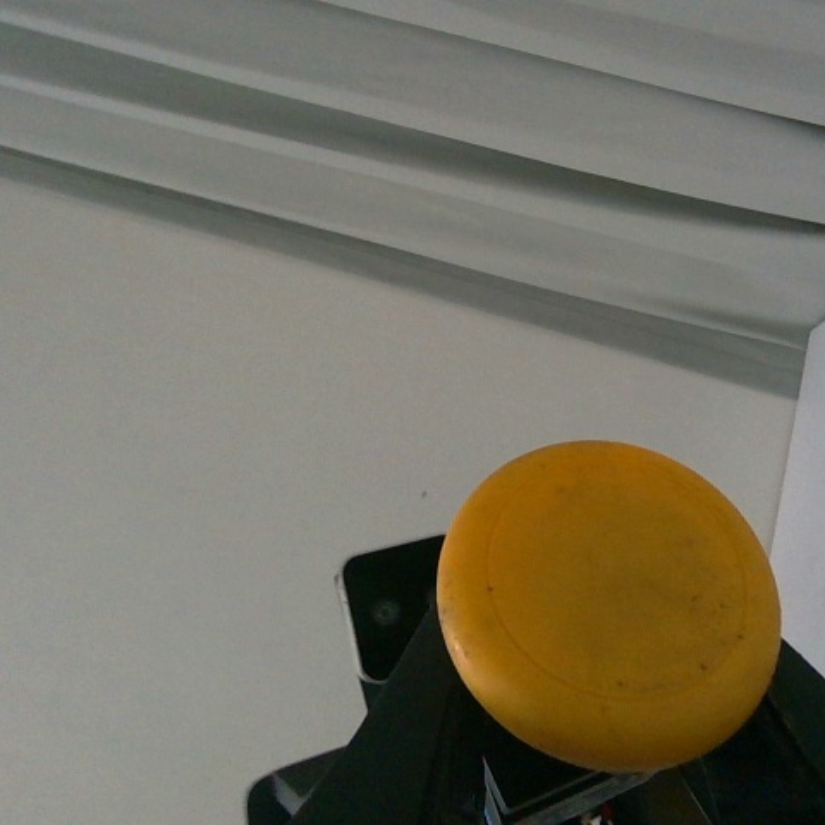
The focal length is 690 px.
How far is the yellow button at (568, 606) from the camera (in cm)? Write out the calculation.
Physical size ≈ 3.6 cm
Endpoints: (439, 606), (777, 606)
Apparent size = 777 − 439 = 338 px
Depth = focal length × physical size ÷ apparent size = 690 × 3.6 ÷ 338 = 7.3 cm
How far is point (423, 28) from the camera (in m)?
0.477
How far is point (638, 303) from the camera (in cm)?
83.2
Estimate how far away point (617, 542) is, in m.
0.073
